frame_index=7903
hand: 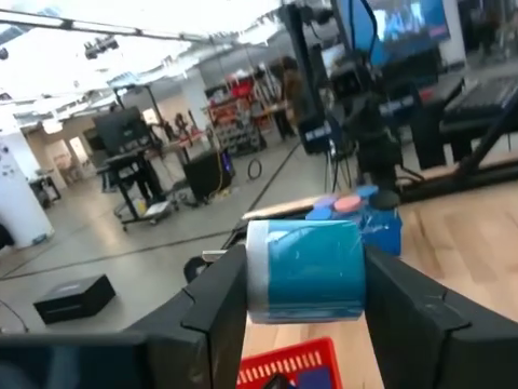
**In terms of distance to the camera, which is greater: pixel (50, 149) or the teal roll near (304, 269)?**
My answer is pixel (50, 149).

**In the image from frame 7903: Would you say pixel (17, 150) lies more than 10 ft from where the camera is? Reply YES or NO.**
YES

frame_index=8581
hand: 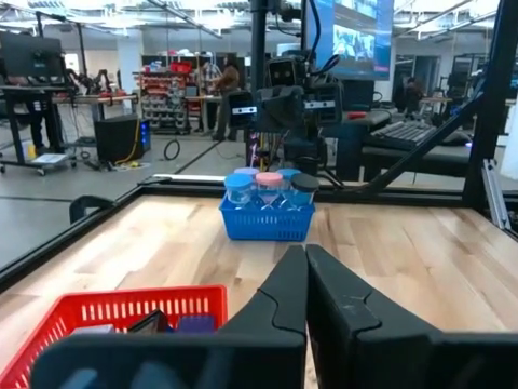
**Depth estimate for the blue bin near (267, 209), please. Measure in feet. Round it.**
Depth: 2 ft.

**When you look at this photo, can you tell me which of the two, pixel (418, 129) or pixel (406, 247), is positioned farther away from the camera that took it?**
It would be pixel (418, 129).

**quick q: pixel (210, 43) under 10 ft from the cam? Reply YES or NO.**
NO

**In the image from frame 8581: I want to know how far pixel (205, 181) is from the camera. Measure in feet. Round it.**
Estimated at 3 ft.

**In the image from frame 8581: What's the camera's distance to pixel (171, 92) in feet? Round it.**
Approximately 16 ft.

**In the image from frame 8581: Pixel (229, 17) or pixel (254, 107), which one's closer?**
Pixel (254, 107), it seems.

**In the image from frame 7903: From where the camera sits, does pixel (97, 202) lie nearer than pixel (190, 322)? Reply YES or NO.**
NO

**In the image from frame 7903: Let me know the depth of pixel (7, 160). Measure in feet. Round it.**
16 ft, roughly.

